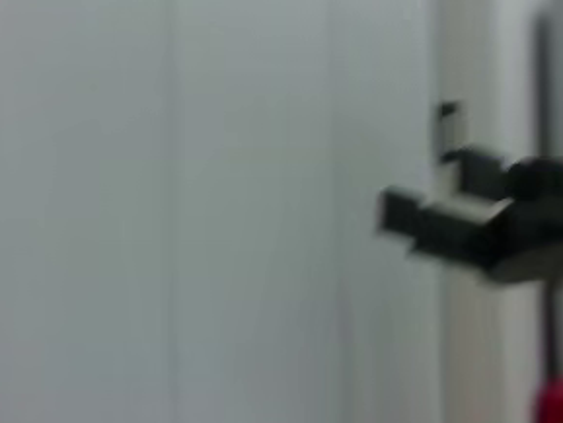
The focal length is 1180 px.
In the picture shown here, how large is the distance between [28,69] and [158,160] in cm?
14.8

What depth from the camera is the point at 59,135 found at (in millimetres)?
581

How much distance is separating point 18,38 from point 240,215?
0.963 feet

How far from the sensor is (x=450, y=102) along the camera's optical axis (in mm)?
1466

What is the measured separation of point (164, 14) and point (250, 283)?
0.702 ft

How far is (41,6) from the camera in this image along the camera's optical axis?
56.6 centimetres

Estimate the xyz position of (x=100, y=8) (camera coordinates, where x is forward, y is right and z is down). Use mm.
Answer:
(623, -96, -108)

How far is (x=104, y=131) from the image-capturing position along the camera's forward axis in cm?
62.6

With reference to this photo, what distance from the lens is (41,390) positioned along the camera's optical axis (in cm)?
56.4

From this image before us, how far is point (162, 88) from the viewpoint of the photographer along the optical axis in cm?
69.6

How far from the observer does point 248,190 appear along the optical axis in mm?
824

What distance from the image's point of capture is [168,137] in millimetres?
704

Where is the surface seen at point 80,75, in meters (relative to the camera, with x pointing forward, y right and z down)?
(0.601, -0.103, -0.070)

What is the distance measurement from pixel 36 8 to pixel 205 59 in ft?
0.677

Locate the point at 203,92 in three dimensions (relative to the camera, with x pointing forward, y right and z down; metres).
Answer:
(0.752, -0.050, -0.076)

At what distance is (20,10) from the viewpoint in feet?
1.798
